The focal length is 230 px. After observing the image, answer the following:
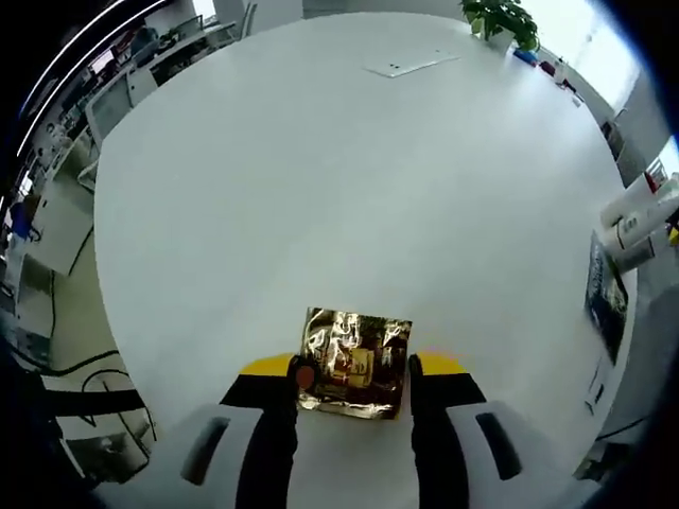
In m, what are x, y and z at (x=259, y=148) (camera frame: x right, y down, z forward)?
(-0.079, -0.098, 0.183)

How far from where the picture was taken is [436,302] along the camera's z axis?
13.2 centimetres

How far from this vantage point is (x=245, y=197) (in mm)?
164

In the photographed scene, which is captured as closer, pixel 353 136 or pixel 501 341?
pixel 501 341

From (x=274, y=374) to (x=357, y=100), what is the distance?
0.260m

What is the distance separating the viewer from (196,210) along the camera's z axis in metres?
0.162

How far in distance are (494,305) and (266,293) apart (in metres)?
0.157

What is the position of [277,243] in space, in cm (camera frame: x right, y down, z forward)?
(-4.5, -0.7, 14.9)

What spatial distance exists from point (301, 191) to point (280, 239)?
4.1 centimetres

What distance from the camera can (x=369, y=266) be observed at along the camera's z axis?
0.466 feet

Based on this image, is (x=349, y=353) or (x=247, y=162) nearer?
(x=349, y=353)

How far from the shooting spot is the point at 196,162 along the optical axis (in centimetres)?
18.3

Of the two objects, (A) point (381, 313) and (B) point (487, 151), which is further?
(B) point (487, 151)

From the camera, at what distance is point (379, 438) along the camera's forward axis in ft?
0.338

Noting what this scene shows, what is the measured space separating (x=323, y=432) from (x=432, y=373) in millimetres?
82

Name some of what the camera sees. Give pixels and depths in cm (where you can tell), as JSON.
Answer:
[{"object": "worktop", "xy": [351, 171], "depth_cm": 16.9}, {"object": "foil pouch", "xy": [353, 363], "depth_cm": 11.3}, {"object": "flat packet", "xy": [606, 302]}]

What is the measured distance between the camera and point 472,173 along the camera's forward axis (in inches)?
6.68

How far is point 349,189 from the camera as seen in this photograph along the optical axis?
16.3 cm
